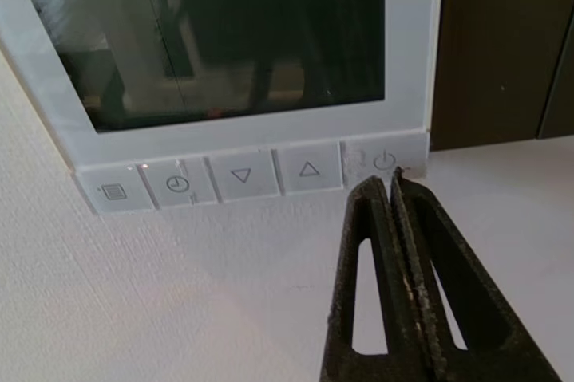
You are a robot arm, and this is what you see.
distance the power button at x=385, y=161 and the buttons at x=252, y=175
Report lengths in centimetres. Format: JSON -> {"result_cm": 3.2}
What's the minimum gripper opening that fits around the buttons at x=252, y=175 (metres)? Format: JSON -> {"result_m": 0.015}
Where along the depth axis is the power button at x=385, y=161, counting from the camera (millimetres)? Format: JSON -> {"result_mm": 122}
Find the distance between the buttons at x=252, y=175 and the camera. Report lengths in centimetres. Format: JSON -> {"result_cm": 12.5}
